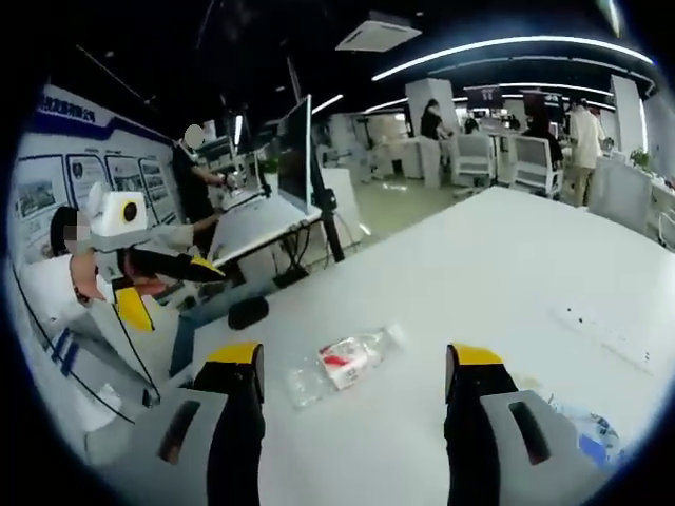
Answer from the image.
Prompt: Quick one: the spot at (216, 400) or the spot at (390, 99), which is farther out from the camera?
Response: The spot at (390, 99)

Prompt: Quick one: the spot at (440, 171) or the spot at (384, 191), which is farther out from the camera?
Response: The spot at (384, 191)

Prompt: Quick one: the spot at (208, 354) or the spot at (504, 352), which is farther out from the camera?
Response: The spot at (208, 354)

Prompt: How far back from the lens is the spot at (454, 263)?
Response: 440 millimeters

Prompt: The spot at (384, 191) from the spot at (390, 99), distance?
Response: 2731 millimeters

